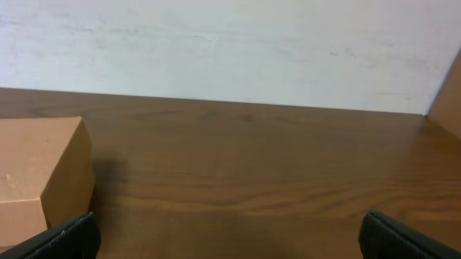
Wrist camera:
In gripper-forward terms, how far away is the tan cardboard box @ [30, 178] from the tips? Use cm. 9.5 cm.
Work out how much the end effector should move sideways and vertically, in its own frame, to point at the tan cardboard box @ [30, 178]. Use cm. Left 14.9 cm, down 4.1 cm.
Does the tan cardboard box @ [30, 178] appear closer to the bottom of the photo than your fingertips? No.
